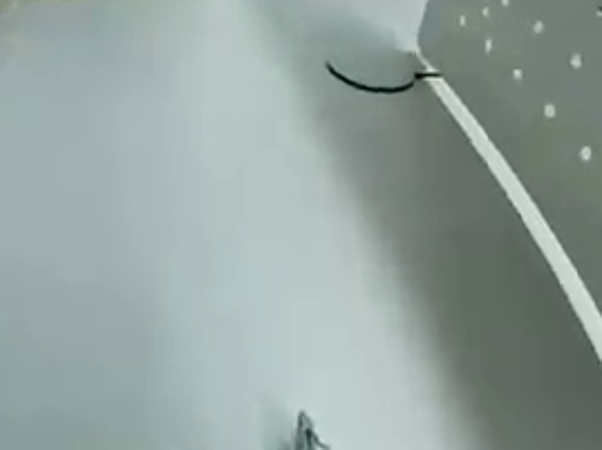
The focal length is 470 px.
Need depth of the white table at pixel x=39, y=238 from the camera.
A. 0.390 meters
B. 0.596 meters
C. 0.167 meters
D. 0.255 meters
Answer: C. 0.167 meters
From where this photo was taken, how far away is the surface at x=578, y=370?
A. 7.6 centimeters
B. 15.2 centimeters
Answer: B. 15.2 centimeters
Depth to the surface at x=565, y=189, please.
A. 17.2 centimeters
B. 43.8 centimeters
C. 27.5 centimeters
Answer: A. 17.2 centimeters
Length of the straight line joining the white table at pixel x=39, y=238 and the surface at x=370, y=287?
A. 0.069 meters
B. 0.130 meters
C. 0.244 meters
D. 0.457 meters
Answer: B. 0.130 meters
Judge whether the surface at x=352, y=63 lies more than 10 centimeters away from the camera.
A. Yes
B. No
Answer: A. Yes
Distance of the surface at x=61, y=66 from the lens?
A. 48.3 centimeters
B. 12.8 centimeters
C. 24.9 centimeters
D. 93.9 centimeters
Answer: C. 24.9 centimeters
